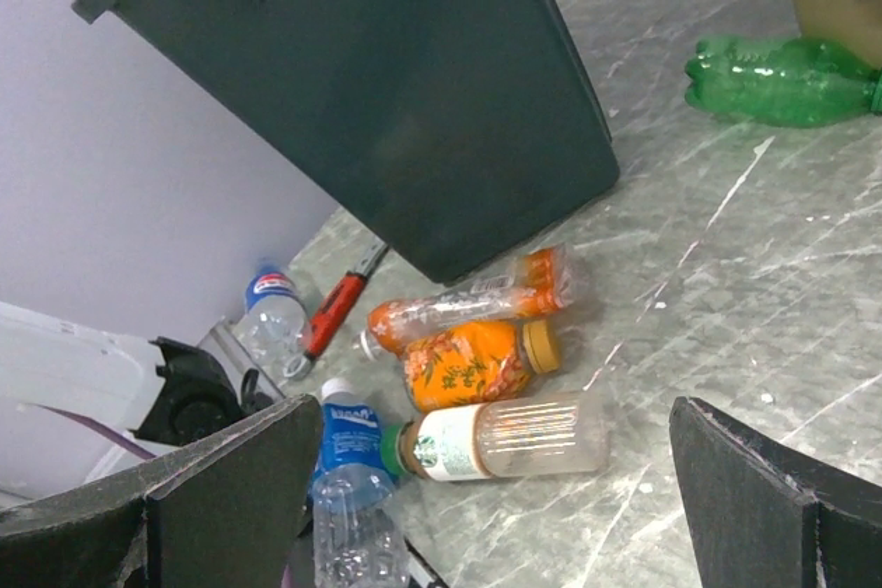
In a 180-degree rotated copy of this photo, is the gripper to the left of the blue-capped bottle at pixel (361, 553)?

Yes

If the items were listed from top to bottom as they appear in the image, would the blue-capped bottle at pixel (361, 553) come after the orange bottle at pixel (472, 364)?

Yes

Seen from the camera, is the motion right or left when the hand shifts sideways from where the blue-capped bottle at pixel (361, 553) is to where the green bottle at pixel (781, 83) is?

Right

Rotate the picture 270 degrees clockwise. Does the orange bottle at pixel (472, 364) end up below or above the green bottle at pixel (781, 83)?

Below

If you convert top-origin pixel y to y-up coordinates using y' = height - y, which has the larger y', the green bottle at pixel (781, 83) or the orange bottle at pixel (472, 364)?

The green bottle

